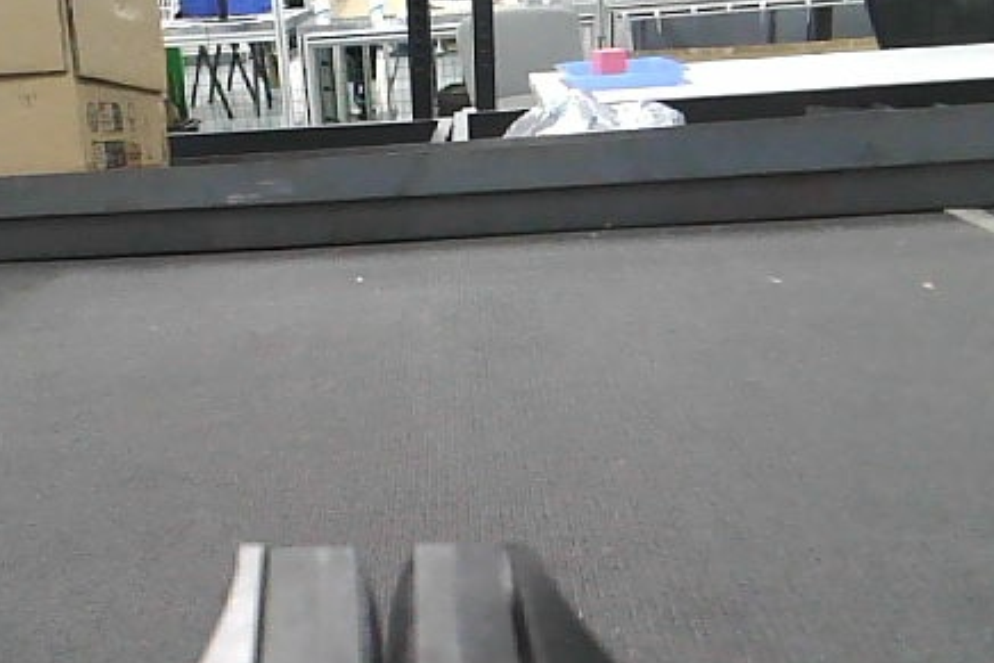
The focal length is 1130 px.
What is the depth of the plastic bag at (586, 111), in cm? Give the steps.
True span ≈ 20.7 cm
Edges: (521, 117), (664, 106)
Apparent span = √((664 − 521)² + (117 − 106)²) = 143 px
Depth = focal length × true span / apparent span = 1130 × 20.7 / 143 = 163.6 cm
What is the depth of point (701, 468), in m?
0.52
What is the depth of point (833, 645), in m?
0.39
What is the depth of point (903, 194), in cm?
91.7
